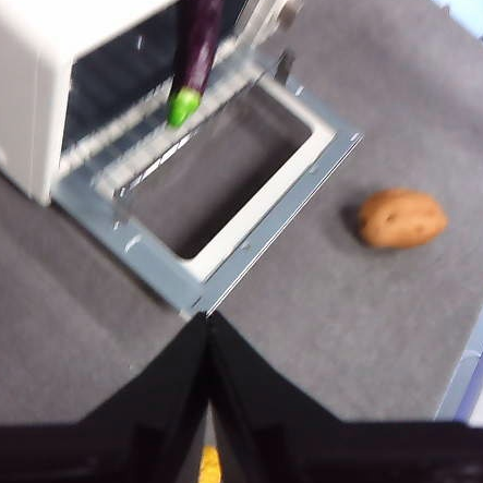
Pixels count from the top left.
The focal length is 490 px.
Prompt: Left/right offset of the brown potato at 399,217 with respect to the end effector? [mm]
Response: Looks like 190 millimeters to the right.

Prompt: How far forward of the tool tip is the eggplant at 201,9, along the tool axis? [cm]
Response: Looks like 35.0 centimeters.

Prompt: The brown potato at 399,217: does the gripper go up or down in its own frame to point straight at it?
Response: Move the gripper down.

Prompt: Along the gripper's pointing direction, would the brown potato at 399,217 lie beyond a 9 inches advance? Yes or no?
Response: yes

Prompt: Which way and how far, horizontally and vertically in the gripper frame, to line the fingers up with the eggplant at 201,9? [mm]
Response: Shift 7 millimeters to the left and 97 millimeters up.

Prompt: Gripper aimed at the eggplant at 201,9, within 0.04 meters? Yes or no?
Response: no

